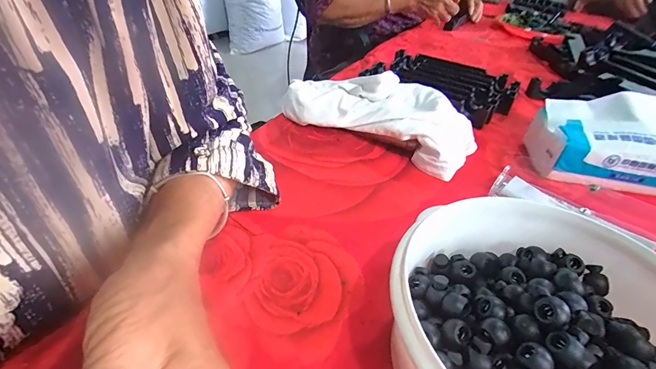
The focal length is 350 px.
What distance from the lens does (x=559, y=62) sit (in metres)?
0.697

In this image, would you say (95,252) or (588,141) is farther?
(588,141)

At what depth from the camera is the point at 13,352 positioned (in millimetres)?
189

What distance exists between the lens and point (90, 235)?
0.204 meters

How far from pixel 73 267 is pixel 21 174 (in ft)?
0.204

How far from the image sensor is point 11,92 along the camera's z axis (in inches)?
6.34

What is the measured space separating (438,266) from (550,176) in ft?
0.733

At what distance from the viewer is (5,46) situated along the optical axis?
154mm

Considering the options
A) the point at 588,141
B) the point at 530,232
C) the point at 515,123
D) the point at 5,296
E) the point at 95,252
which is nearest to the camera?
the point at 5,296

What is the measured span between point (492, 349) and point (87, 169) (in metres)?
0.235

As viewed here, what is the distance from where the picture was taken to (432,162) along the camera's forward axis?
0.370 meters

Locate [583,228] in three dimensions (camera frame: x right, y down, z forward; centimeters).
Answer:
(16.1, 2.8, 21.9)

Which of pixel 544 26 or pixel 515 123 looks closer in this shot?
pixel 515 123

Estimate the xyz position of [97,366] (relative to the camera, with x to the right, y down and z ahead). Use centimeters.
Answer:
(-8.5, 6.7, 12.8)

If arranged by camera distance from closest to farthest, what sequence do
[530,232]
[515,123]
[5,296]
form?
[5,296]
[530,232]
[515,123]

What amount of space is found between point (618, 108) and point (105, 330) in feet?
1.559

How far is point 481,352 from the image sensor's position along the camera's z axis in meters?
0.173

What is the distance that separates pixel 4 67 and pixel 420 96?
37.4 cm

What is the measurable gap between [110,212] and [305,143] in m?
0.237

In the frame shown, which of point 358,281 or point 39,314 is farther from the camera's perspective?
point 358,281

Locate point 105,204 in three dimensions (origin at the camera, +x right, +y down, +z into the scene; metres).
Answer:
(-0.131, 0.012, 0.204)

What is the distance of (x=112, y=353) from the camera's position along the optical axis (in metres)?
0.132

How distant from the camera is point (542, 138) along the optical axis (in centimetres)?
39.4
